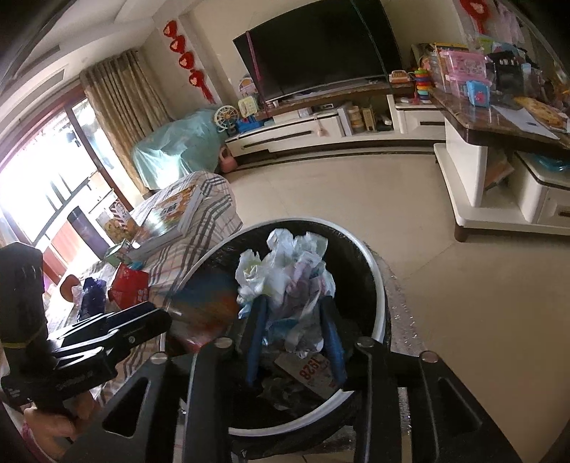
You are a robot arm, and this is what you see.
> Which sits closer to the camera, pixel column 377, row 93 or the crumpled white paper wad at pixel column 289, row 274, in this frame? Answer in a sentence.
Between pixel column 377, row 93 and the crumpled white paper wad at pixel column 289, row 274, the one more in the foreground is the crumpled white paper wad at pixel column 289, row 274.
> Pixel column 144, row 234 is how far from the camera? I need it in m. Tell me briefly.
Pixel column 144, row 234 is at a depth of 0.386 metres.
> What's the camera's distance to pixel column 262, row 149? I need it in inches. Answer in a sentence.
The camera sees pixel column 262, row 149 at a depth of 68.8 inches.
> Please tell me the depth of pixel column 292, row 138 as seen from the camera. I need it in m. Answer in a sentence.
The camera is separated from pixel column 292, row 138 by 1.558 metres.
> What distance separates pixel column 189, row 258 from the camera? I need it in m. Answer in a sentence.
The camera is separated from pixel column 189, row 258 by 0.283 metres.
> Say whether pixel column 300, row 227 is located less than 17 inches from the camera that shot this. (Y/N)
Y
